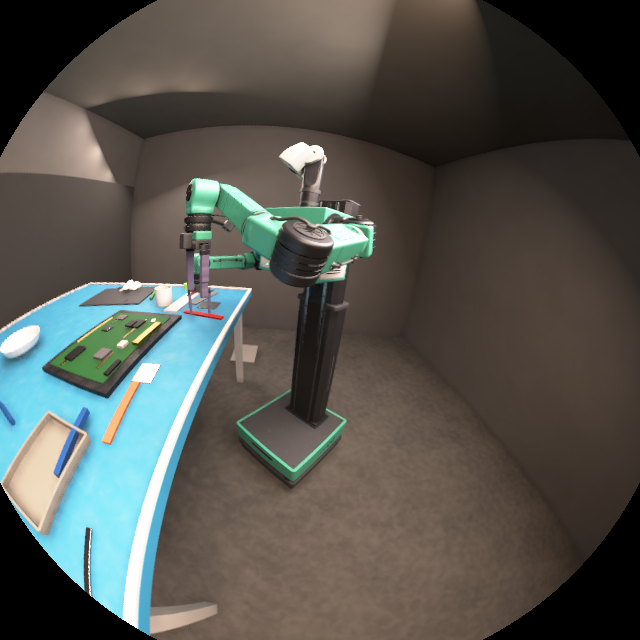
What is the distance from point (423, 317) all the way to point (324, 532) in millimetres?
2403

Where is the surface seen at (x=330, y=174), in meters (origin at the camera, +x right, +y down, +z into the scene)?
(0.114, -1.579, 1.982)

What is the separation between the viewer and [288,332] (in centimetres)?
255.0

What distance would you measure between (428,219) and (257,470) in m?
3.023

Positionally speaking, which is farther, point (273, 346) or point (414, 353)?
point (414, 353)

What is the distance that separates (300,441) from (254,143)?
267.8cm

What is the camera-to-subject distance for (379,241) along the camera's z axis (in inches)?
92.45

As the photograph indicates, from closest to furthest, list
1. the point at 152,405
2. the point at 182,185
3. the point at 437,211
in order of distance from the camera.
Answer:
the point at 152,405 < the point at 182,185 < the point at 437,211

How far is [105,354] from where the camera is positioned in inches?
17.20

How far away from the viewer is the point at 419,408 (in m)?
1.532

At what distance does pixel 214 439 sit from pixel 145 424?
0.879 m

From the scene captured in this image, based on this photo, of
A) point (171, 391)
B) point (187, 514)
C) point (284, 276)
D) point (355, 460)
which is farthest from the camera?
point (355, 460)

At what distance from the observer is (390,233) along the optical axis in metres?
2.326

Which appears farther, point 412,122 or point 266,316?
point 266,316

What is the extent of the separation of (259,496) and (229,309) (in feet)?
3.145

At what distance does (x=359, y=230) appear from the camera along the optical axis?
443 millimetres

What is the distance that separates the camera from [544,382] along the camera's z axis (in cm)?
85.6

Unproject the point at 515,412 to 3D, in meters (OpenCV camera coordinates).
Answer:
(1.475, 0.698, 1.049)

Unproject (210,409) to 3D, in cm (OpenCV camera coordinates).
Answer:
(-73.9, 60.4, 124.5)

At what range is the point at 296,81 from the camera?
89.1cm

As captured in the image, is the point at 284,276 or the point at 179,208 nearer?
the point at 284,276

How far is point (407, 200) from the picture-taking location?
7.180 ft

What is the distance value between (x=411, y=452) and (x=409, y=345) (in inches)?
67.94
